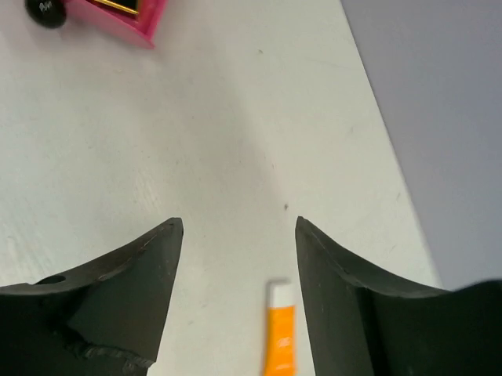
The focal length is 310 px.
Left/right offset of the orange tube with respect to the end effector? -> 1.7 in right
